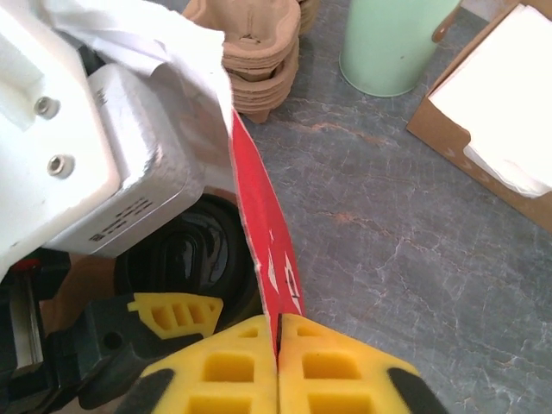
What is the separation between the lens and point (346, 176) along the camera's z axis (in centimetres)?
36.7

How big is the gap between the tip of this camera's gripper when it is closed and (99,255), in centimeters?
6.0

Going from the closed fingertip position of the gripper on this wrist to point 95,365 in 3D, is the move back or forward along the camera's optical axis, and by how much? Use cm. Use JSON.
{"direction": "forward", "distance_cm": 1.8}

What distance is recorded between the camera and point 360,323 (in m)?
0.313

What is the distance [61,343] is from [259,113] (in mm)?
286

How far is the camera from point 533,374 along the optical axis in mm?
294

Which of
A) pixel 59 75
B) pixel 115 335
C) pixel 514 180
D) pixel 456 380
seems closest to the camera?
pixel 59 75

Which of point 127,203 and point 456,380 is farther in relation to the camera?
point 456,380

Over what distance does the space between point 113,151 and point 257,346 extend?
58 millimetres

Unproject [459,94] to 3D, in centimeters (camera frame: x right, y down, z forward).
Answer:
(18.8, -11.5, 35.0)

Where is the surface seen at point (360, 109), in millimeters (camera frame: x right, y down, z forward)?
(95, -113, 398)

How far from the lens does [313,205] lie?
35.6 centimetres

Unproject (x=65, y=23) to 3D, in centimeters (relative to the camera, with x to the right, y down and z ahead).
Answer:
(-6.6, -5.6, 10.4)

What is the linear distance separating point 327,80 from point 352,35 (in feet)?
0.207

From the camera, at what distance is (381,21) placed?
318mm

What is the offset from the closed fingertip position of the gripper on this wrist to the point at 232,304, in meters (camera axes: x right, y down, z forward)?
(-0.026, 0.019, 0.091)

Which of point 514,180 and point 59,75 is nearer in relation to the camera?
point 59,75

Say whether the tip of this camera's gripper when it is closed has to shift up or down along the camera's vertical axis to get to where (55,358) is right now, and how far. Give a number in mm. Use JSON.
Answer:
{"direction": "down", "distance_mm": 19}

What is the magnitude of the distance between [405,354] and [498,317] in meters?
0.095

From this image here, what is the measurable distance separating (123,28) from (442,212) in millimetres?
335

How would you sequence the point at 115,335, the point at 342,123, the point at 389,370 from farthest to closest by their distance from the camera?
1. the point at 342,123
2. the point at 115,335
3. the point at 389,370

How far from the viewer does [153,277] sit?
188mm

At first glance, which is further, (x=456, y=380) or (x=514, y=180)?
(x=514, y=180)

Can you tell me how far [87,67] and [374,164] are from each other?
0.320m

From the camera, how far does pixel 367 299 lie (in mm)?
320

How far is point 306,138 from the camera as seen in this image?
386 mm

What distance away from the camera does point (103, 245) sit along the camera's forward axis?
0.323 ft
